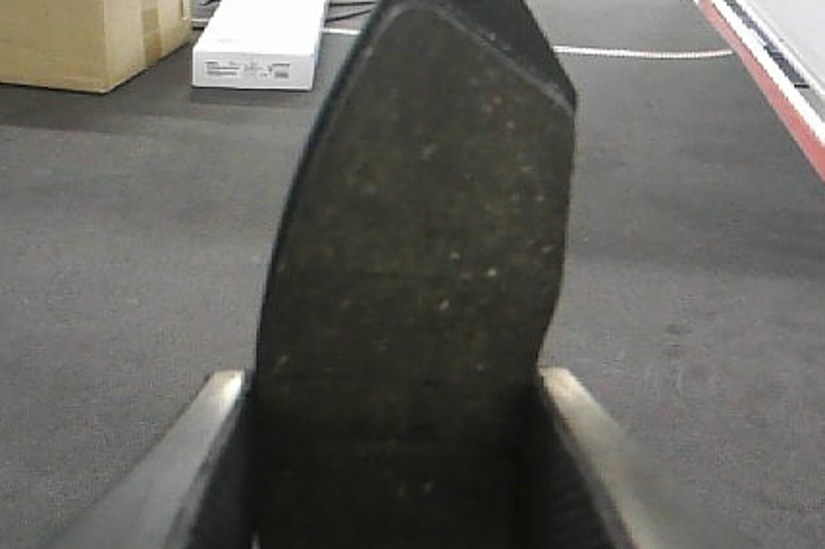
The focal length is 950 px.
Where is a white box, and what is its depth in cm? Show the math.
Location: (261, 39)
Opposite edges: (211, 20), (323, 24)
Size in the image = sqrt((323 - 211)**2 + (24 - 20)**2) = 112 px
Actual size ~ 14.2 cm
Distance from the camera = focal length * actual size / size in the image = 950 * 14.2 / 112 = 120.4 cm
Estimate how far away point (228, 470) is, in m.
0.107
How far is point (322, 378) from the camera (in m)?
0.115
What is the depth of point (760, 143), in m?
1.017
